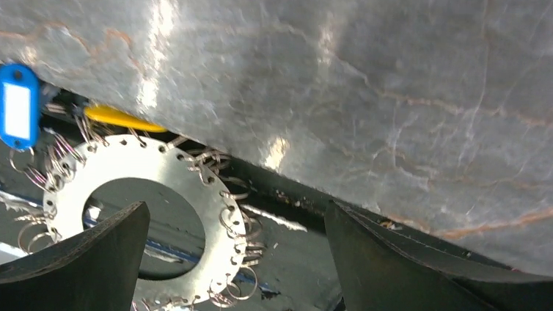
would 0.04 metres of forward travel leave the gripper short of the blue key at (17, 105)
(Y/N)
Y
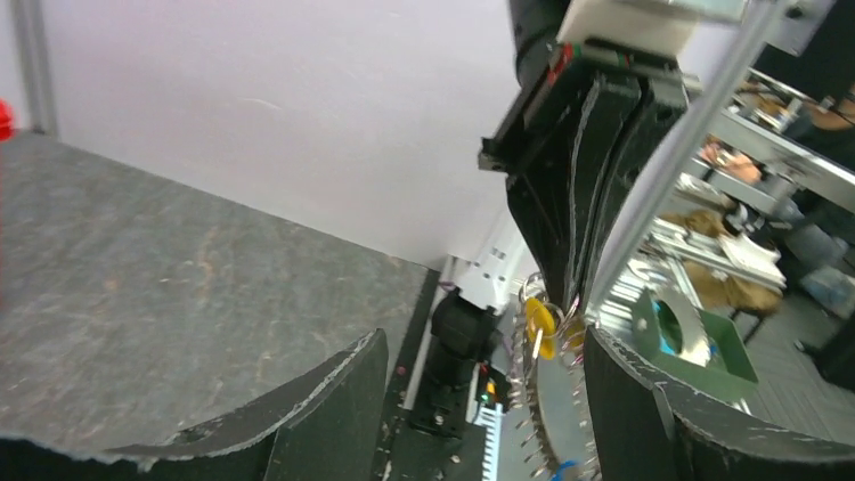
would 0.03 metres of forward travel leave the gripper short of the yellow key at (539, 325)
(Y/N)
Y
